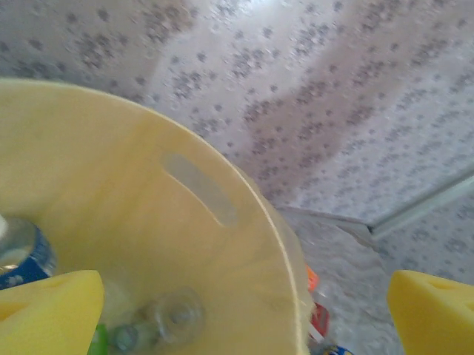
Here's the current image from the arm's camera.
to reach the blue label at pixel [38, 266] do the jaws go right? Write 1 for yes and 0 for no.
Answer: 0
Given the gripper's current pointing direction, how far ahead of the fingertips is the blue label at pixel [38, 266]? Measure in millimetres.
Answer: That'd be 122 millimetres.
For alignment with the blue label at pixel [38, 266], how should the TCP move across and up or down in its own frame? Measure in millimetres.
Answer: Move the gripper 178 millimetres left and 106 millimetres down.
